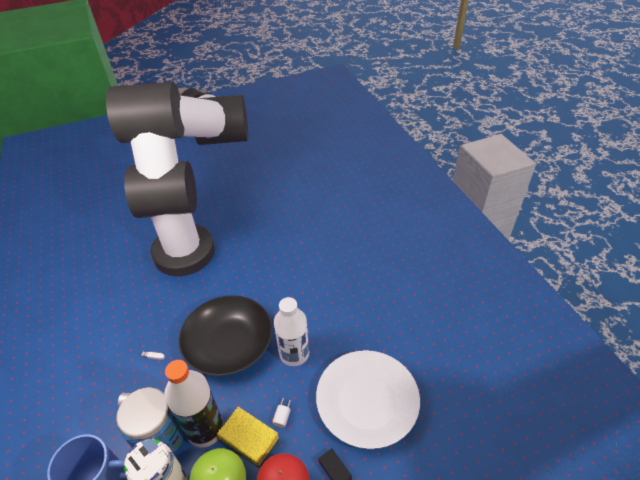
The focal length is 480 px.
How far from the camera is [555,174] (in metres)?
2.419

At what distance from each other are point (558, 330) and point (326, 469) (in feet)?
1.708

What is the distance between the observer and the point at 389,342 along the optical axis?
929mm

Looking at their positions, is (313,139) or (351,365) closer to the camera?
(351,365)

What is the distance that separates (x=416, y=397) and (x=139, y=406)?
1.481 ft

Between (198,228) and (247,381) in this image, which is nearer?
(247,381)

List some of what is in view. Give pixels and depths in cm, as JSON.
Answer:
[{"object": "jar", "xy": [148, 419], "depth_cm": 73.2}, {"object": "charger", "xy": [281, 415], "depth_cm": 81.8}]

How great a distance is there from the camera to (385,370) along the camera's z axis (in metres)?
0.876

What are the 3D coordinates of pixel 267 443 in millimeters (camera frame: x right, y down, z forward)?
(-84, 327, 776)

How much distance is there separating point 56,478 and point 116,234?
0.584 m

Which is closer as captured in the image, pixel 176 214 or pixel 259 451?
pixel 259 451

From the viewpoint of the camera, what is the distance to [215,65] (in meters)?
3.349

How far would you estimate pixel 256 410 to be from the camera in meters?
0.843

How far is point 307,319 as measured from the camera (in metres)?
0.972

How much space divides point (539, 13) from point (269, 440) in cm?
408.6

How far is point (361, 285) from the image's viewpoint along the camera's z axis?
1.028 metres

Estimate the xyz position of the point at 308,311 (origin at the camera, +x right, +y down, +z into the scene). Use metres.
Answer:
(-0.023, 0.146, 0.985)

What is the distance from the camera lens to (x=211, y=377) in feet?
2.919
